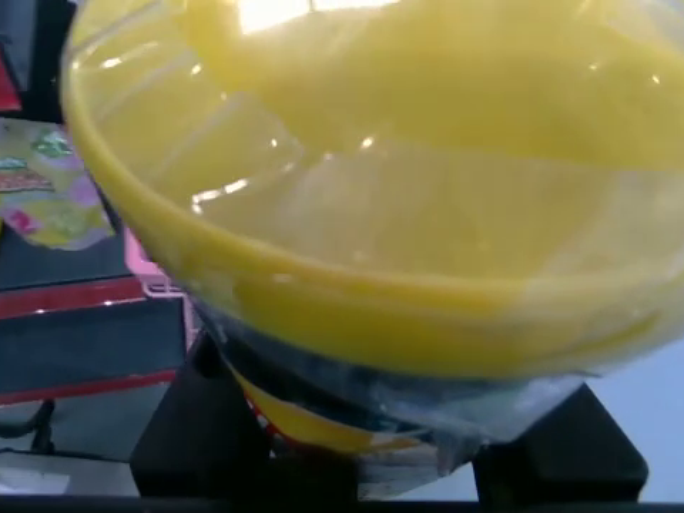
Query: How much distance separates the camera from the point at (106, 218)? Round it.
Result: Approx. 65 cm.
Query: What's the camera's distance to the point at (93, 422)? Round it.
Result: Approx. 104 cm.
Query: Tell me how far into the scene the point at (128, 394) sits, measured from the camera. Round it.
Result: Approx. 107 cm.
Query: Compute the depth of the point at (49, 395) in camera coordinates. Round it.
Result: Approx. 98 cm.
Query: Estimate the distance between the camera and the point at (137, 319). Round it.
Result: Approx. 104 cm.
